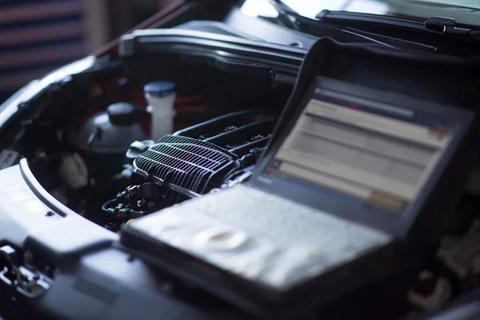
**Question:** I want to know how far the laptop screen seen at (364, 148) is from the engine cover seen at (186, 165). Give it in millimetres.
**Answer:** Estimated: 337 millimetres.

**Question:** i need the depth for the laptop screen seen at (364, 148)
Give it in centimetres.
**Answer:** It's about 138.5 centimetres away.

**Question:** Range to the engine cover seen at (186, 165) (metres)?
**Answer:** 1.569 metres from the camera.

